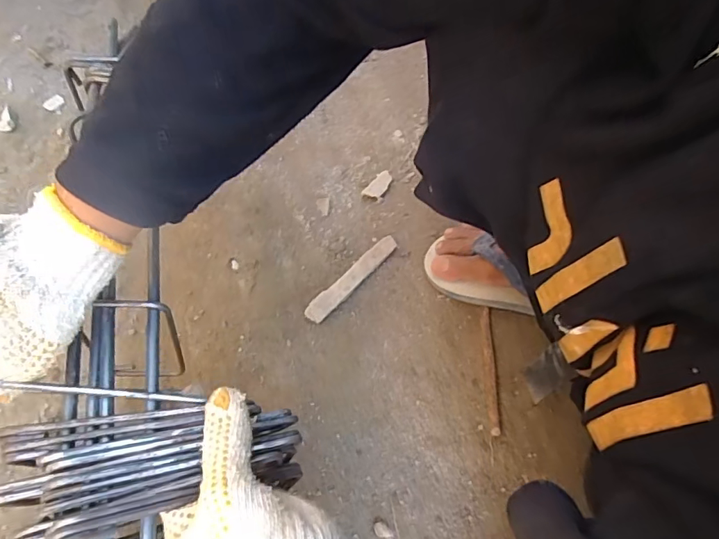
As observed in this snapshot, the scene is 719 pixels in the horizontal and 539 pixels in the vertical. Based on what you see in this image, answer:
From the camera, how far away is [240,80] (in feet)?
0.83

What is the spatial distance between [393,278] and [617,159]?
371mm

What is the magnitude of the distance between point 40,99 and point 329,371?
574mm

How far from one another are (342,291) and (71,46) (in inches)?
23.28

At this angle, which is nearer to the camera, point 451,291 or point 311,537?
point 311,537

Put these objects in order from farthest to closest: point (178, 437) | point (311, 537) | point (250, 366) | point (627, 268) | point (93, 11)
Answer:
point (93, 11) → point (250, 366) → point (178, 437) → point (311, 537) → point (627, 268)

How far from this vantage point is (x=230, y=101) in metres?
0.26

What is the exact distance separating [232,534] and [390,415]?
0.29 metres

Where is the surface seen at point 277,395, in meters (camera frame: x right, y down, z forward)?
(-0.087, 0.133, 0.497)

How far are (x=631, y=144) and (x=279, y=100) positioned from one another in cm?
18.1

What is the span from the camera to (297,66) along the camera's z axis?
26.9cm

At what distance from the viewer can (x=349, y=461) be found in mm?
472

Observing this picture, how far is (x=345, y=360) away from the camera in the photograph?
519mm

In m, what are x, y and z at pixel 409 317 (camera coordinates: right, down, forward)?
(0.057, 0.055, 0.544)

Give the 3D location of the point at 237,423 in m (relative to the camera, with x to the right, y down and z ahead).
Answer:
(-0.069, 0.086, 0.262)

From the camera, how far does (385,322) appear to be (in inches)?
21.28

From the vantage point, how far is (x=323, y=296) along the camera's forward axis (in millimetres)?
533

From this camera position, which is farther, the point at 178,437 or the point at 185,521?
the point at 178,437

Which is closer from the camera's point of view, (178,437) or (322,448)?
(178,437)

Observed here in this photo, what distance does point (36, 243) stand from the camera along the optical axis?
0.24m

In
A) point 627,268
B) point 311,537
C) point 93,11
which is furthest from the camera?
point 93,11

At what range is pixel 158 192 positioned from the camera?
0.841 feet

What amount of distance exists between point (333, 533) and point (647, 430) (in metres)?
0.16
